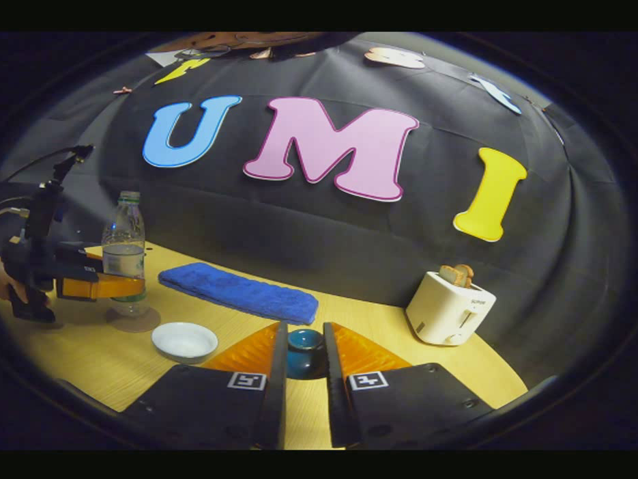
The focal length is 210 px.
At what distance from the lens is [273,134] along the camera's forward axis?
0.437 m

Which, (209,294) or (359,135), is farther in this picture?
(359,135)

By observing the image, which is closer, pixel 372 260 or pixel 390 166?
pixel 390 166

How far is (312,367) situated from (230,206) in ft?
1.634

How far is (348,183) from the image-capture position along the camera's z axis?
463mm

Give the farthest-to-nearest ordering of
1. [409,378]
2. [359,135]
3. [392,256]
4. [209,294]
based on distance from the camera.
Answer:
[392,256] → [359,135] → [209,294] → [409,378]

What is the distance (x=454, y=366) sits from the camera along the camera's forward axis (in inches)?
10.62

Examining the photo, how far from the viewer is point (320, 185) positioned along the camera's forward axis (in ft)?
1.546

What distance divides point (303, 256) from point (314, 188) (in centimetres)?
19.5

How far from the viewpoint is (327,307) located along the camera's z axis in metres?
0.473

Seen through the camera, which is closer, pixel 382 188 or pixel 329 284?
pixel 382 188

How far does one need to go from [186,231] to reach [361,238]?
0.513 metres

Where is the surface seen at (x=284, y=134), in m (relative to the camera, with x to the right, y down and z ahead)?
(-0.076, -0.296, 0.437)

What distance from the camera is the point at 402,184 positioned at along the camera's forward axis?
1.492ft

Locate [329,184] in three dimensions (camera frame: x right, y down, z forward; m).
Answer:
(0.025, -0.147, 0.469)

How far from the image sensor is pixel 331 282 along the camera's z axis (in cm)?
54.6

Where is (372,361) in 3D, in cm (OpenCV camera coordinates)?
(2.9, 6.8, 8.3)

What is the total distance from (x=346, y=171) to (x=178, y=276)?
47.5 centimetres

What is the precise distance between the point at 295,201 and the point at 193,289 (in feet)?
1.074

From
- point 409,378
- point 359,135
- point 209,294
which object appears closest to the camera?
point 409,378

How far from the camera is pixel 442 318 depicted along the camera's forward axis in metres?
0.342

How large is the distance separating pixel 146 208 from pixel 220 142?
1.223 feet

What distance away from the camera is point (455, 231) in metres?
0.473
